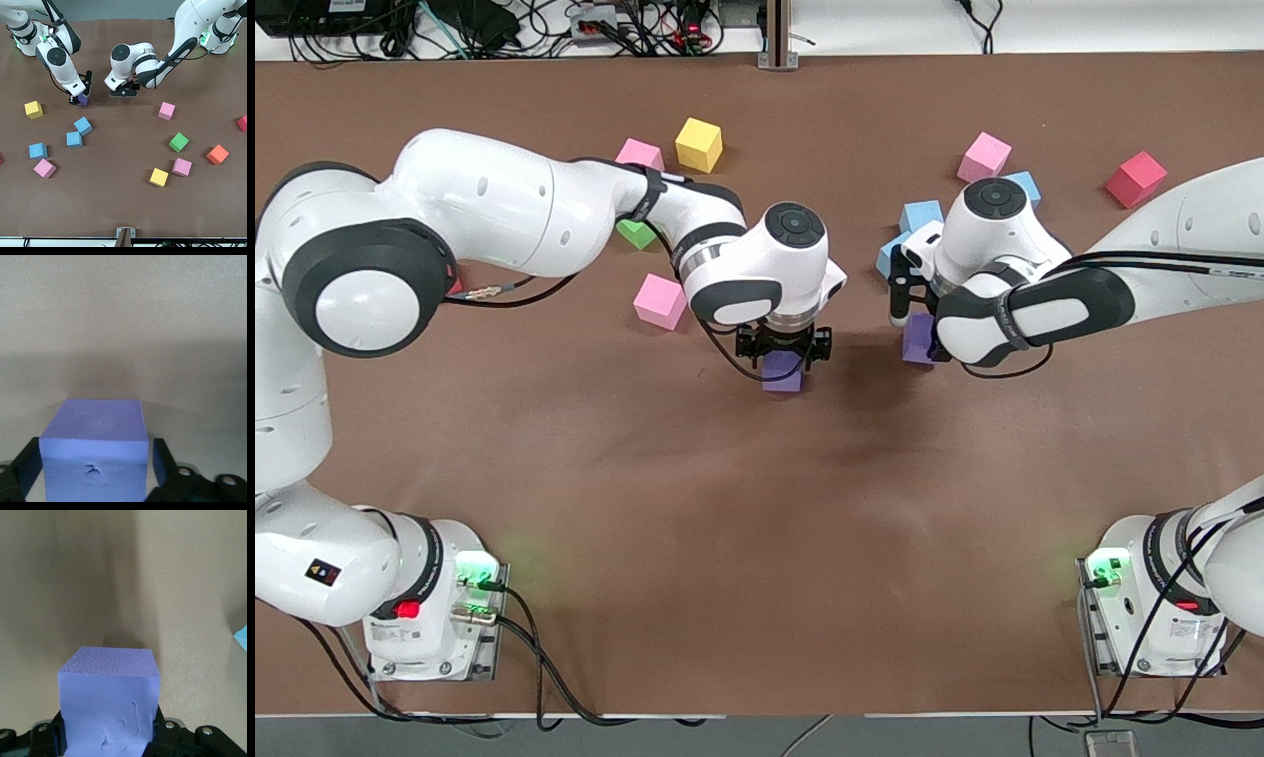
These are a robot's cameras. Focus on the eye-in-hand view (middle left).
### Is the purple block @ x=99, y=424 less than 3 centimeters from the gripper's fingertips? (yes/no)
No.

